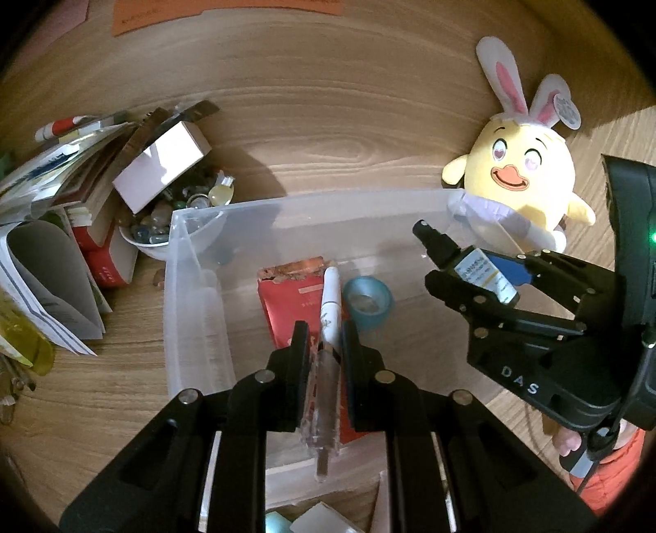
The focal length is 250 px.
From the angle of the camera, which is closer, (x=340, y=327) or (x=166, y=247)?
(x=340, y=327)

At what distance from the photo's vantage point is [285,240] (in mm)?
184

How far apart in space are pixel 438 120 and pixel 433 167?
73mm

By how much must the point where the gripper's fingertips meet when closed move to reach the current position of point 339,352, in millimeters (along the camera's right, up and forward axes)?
(5, -3, -26)

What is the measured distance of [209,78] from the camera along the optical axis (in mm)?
157

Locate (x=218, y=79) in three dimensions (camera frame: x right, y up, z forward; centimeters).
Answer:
(-9.6, 16.3, 16.1)

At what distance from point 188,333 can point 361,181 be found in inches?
10.21

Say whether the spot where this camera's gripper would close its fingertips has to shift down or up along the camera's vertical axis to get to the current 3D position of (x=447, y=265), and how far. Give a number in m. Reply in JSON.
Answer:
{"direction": "up", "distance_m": 0.034}

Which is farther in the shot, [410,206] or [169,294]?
[410,206]

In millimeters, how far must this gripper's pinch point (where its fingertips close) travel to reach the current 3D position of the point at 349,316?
49

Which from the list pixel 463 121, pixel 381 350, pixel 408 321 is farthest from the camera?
pixel 463 121

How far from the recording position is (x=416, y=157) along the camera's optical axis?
292 mm

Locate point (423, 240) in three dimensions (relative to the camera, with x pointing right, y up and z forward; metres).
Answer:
(0.070, 0.018, 0.175)

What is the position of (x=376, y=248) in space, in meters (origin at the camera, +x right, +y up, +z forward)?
(0.046, 0.016, 0.235)

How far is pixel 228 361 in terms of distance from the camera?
0.155m

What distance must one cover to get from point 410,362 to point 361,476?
94mm

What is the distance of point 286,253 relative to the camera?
7.66 inches

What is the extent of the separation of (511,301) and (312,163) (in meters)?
0.233

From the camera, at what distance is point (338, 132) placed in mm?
241

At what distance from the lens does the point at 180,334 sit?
95 millimetres

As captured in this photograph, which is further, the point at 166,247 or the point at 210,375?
the point at 166,247

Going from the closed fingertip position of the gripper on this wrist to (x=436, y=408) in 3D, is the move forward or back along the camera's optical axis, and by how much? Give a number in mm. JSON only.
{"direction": "back", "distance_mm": 66}

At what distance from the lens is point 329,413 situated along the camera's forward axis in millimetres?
81

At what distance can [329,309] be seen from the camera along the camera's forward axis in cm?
13.0

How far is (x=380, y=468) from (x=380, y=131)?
12.36 inches

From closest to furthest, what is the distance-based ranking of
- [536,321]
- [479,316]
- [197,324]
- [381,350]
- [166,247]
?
[536,321] → [479,316] → [197,324] → [166,247] → [381,350]

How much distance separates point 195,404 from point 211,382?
0.068 m
